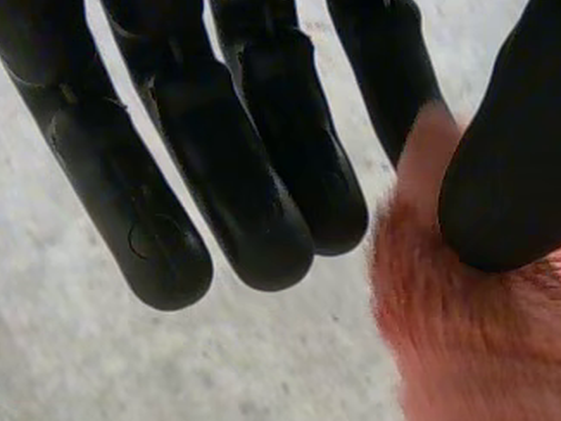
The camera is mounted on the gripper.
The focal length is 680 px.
How far does the camera sit from point [171, 330]? -> 66.2 cm
farther from camera: point [116, 414] or point [465, 42]? -> point [465, 42]
Between point [315, 23] and point [114, 344], what's closest to the camera? -> point [114, 344]
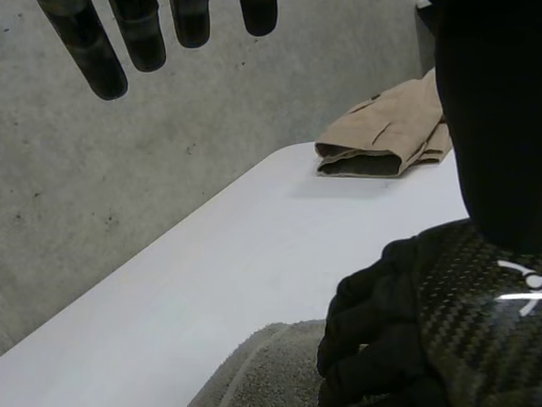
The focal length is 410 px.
How far does the camera sit from point [153, 340]? -> 44.5 cm
farther from camera: point [26, 35] or point [143, 94]? -> point [143, 94]
Between point [97, 389] and point [106, 207], what's closest to the camera? -> point [97, 389]
